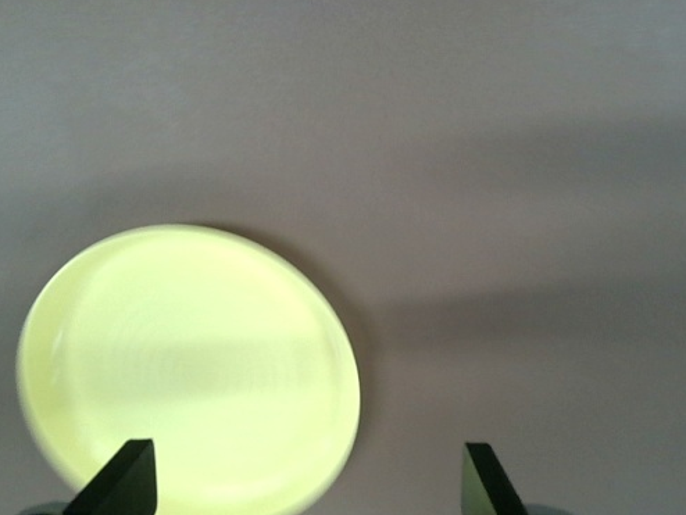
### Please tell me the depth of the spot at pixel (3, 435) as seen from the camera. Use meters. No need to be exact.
0.32 meters.

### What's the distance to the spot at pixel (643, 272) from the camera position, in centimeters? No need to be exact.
28 centimeters.

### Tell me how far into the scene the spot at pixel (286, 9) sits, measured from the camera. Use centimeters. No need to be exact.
25 centimeters.

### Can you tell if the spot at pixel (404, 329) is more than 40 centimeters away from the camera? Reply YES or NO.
NO.

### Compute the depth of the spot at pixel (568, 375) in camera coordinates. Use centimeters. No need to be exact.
29 centimeters.

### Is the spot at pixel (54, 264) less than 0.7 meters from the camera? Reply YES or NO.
YES.

